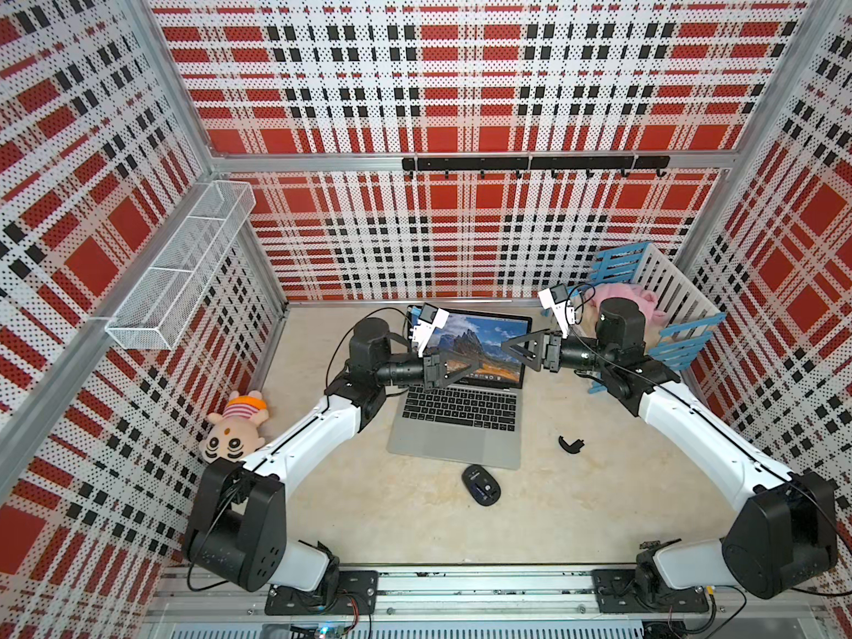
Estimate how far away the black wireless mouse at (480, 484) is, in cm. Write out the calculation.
Opposite edges: (464, 467), (497, 500)
True span: about 9.7 cm
Span in pixels = sqrt((497 - 464)^2 + (500 - 467)^2) = 47 px
Focal length: about 400 px
Depth = focal length * true span / span in pixels = 400 * 9.7 / 47 = 82.6 cm
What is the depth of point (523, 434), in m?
0.968
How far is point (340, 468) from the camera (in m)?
0.904
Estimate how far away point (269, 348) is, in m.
1.187
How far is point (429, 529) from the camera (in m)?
0.827
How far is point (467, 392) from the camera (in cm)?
102.4
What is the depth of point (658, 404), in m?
0.551
